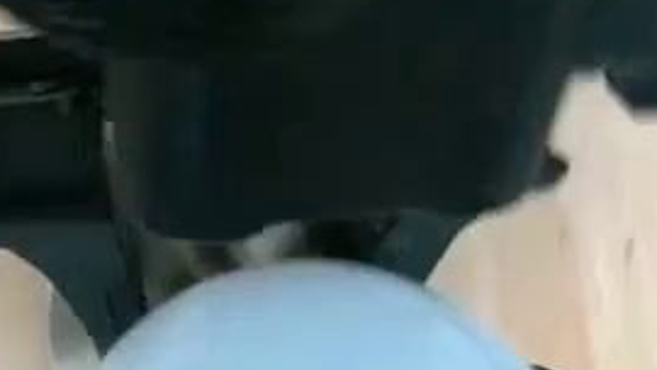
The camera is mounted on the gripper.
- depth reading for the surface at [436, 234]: 158mm
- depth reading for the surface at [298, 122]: 78mm
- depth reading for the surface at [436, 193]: 88mm
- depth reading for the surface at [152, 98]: 76mm
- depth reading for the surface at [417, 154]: 83mm
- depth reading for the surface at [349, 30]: 72mm
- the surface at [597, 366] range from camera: 234mm
